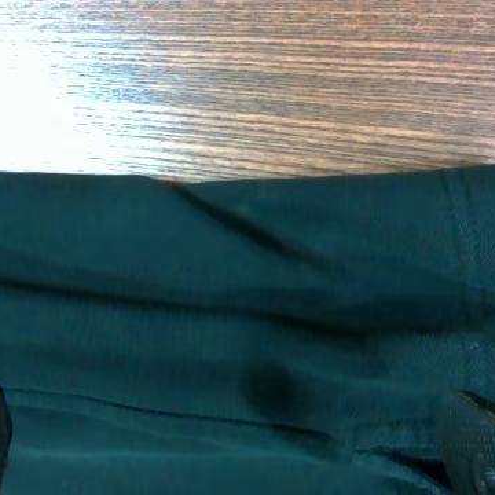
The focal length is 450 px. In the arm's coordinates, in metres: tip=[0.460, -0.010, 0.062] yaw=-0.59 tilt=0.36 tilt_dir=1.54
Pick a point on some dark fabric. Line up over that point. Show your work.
Dark fabric: at (227, 330)
Where the gripper would land: (270, 318)
Error right in the image ≈ -0.016 m
Error up in the image ≈ -0.006 m
Image right, in the arm's axes = (cos(yaw), sin(yaw)) = (cos(-0.59), sin(-0.59)) = (0.831, -0.556)
Image up, in the arm's axes = (-sin(yaw), cos(yaw)) = (0.556, 0.831)
Move = error right × image right + error up × image up = -0.016 × (0.831, -0.556) + (-0.006) × (0.556, 0.831) = (-0.017, 0.004) m
New position = tip + move = (0.460, -0.010) + (-0.017, 0.004) = (0.443, -0.006) m
Distance to move = √((-0.017)² + 0.004²) = 0.017 m
Lined up before moving (within 0.02 m)? 0.017 < 0.02, so yes
